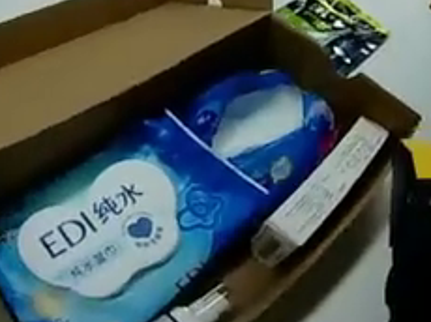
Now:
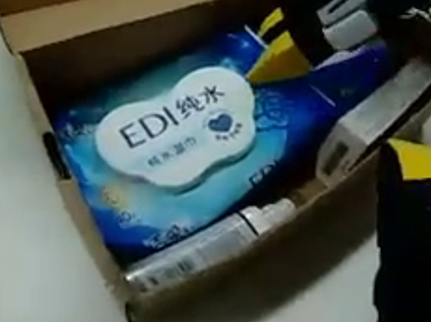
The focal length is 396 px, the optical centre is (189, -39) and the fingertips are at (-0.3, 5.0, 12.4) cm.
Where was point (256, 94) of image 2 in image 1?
[179, 188]
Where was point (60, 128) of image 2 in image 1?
out of view
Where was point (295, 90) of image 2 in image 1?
[221, 179]
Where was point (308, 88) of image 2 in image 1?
[236, 176]
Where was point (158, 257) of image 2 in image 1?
out of view
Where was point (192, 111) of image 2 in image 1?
[109, 215]
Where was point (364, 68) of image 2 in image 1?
[300, 144]
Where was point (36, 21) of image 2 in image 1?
out of view
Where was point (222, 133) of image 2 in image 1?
[142, 240]
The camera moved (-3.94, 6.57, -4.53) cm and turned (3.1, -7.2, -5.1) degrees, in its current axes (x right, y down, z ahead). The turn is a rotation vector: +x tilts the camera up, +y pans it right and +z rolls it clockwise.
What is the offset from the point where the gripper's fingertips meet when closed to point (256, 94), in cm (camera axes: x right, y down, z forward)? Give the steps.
In image 1: (179, 188)
Lens distortion: too large to triangulate
Depth ≈ 26.2 cm
Right of the camera ≈ 4.7 cm
Down from the camera ≈ 9.3 cm
From the fingertips = (right, down, depth) - fingertips = (4.7, 9.3, 26.2) - (-0.3, 5.0, 12.4) = (5.0, 4.3, 13.8) cm
Between the fingers? no
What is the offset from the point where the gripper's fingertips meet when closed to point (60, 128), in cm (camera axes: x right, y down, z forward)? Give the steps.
In image 1: out of view, so can't triangulate
Depth ≈ 23.3 cm
Right of the camera ≈ -8.4 cm
Down from the camera ≈ 10.9 cm
From the fingertips = (right, down, depth) - fingertips = (-8.4, 10.9, 23.3) - (-0.3, 5.0, 12.4) = (-8.1, 5.9, 10.9) cm
Between the fingers? no
